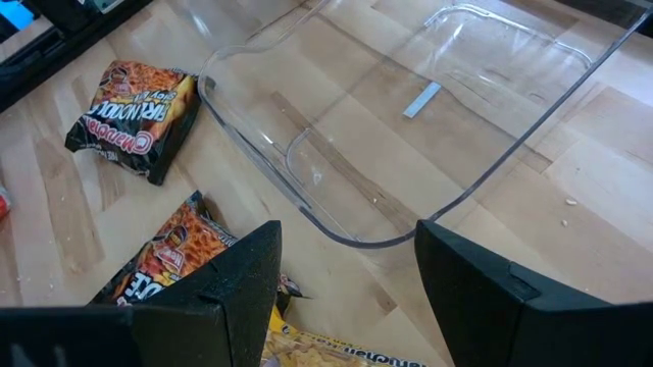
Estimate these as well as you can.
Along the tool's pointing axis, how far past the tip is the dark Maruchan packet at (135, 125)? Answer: 22.3 cm.
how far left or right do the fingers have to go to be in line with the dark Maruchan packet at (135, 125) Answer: Left: 19.2 cm.
